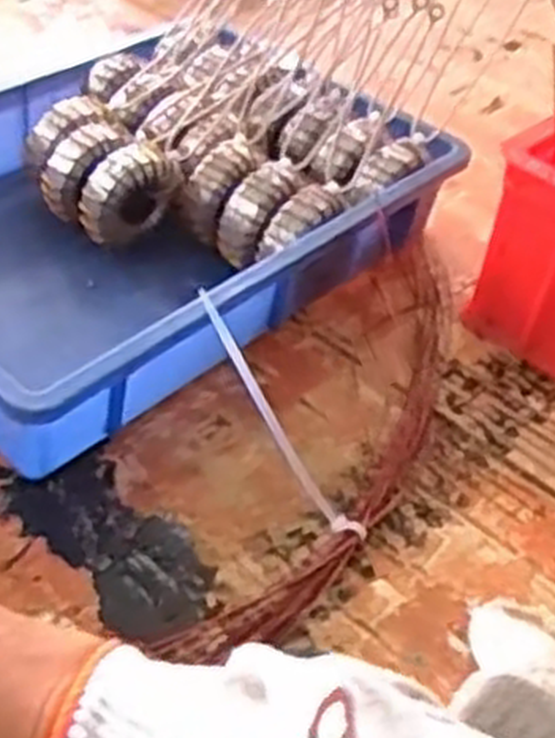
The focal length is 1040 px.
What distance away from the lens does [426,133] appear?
2.570ft

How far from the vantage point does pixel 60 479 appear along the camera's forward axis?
0.608m

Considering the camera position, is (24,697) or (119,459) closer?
(24,697)

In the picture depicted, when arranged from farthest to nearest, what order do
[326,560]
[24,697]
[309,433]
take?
[309,433] > [326,560] > [24,697]

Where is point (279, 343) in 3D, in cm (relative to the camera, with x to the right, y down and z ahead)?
(0.0, -1.8, 73.1)

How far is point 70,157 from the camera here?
2.402 ft

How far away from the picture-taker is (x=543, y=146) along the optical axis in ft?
2.297

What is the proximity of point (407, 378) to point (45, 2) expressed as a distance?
64.4 cm

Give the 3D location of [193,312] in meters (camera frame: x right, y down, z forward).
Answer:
(-0.049, -0.033, 0.611)

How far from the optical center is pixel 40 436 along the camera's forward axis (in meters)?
0.600

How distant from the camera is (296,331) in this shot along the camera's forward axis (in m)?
0.740

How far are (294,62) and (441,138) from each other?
0.134 metres

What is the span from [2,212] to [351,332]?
0.275 metres

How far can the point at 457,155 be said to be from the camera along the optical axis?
79.3cm

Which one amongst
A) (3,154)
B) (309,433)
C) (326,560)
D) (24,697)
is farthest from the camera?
(3,154)

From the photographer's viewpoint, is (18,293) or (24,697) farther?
(18,293)

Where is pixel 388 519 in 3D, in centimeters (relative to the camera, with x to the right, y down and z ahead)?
(6.2, 8.4, 62.8)

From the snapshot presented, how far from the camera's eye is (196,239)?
766 mm

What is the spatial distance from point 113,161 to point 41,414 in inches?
9.74

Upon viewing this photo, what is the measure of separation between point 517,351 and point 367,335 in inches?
4.06

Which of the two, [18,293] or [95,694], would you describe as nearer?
[95,694]

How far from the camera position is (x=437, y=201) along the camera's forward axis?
0.866 m

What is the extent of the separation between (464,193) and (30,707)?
0.671 metres
